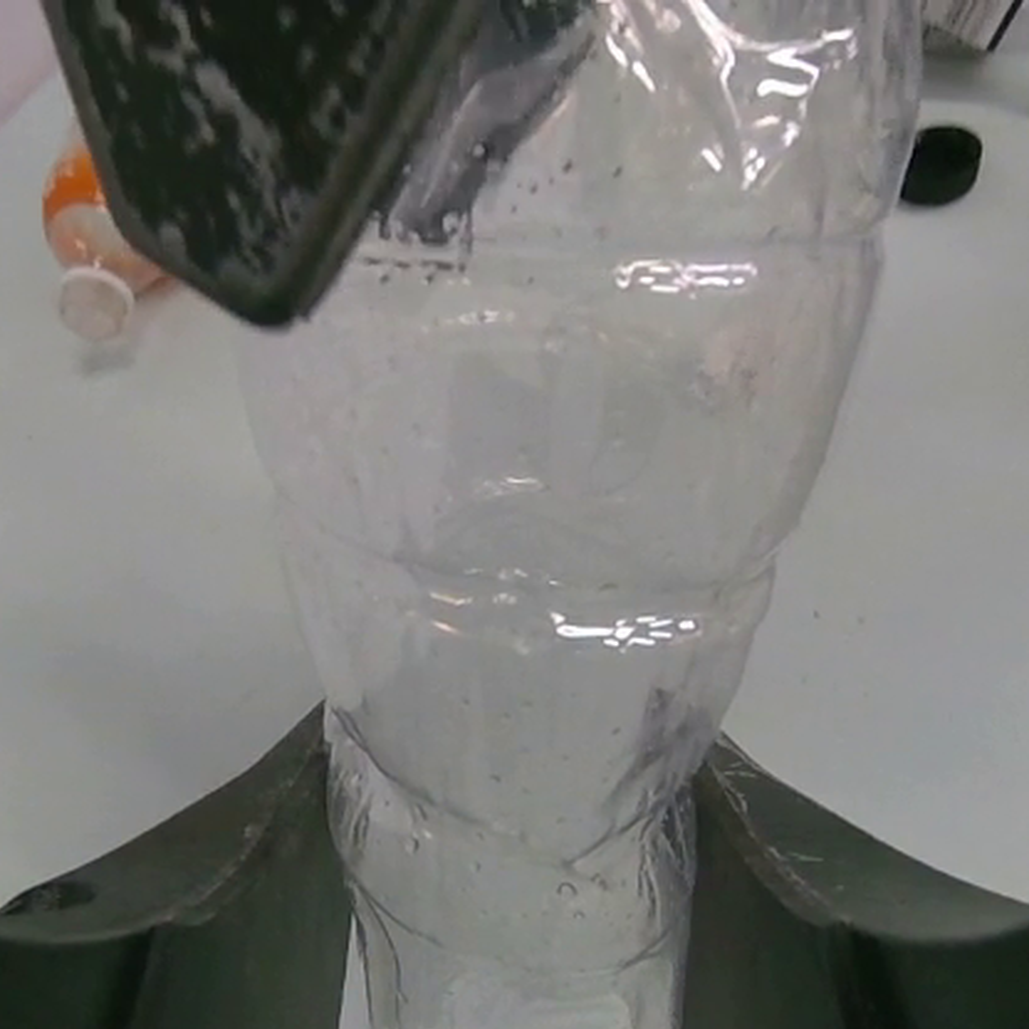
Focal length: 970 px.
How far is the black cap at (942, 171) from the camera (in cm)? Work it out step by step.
Real size: about 3.0 cm
Opposite edges: (933, 207), (953, 128)
Apparent size = sqrt((953 - 933)^2 + (207 - 128)^2) = 81 px
Distance from the camera = focal length * real size / apparent size = 970 * 3.0 / 81 = 35.9 cm
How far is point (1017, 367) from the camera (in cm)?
30.9
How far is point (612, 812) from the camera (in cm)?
11.6
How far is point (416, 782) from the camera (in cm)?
11.5
